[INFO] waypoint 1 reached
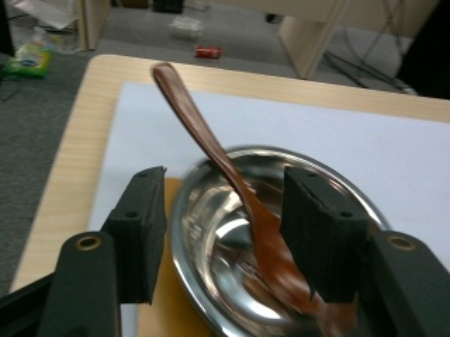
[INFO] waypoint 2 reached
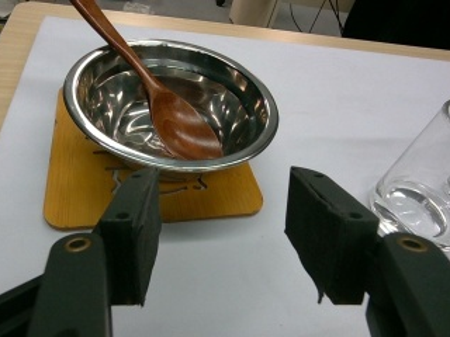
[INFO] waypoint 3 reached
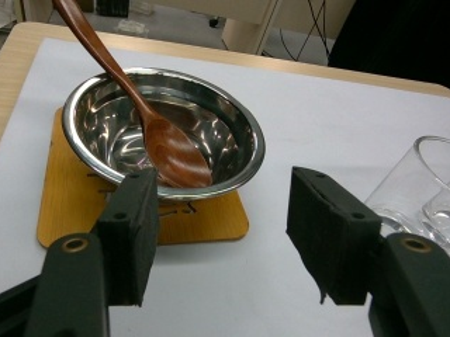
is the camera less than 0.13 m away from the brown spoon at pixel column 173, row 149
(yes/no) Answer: No.
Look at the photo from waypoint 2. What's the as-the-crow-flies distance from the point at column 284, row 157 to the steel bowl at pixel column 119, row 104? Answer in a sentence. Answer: It's about 0.14 m.
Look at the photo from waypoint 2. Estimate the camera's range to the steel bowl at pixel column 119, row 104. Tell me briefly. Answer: 0.22 m.
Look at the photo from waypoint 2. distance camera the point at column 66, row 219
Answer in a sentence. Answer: It's about 0.17 m away.
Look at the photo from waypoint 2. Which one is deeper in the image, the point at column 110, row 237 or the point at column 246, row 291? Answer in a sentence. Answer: My answer is the point at column 246, row 291.
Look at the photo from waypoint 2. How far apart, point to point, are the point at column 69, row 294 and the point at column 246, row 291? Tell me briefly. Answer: About 0.14 m.
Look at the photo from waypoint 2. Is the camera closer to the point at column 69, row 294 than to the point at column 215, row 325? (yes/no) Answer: Yes.
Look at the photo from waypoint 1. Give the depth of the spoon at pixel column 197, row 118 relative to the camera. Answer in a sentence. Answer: It's 0.18 m away.
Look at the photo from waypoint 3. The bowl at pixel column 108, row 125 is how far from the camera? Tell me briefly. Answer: 0.23 m or so.
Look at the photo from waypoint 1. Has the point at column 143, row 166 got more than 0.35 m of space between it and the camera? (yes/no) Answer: No.
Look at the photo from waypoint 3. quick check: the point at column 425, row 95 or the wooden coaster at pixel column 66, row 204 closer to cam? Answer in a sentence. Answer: The wooden coaster at pixel column 66, row 204 is closest.
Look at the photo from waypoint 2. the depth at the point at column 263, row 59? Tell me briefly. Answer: Approximately 0.36 m.
